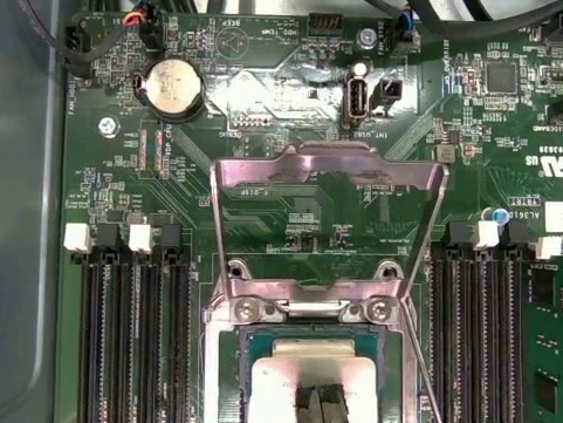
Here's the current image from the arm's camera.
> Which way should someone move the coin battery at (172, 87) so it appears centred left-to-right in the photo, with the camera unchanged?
right
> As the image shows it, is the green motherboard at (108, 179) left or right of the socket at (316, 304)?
left
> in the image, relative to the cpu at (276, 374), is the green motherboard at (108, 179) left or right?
left
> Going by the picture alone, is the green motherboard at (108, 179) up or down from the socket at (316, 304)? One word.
up
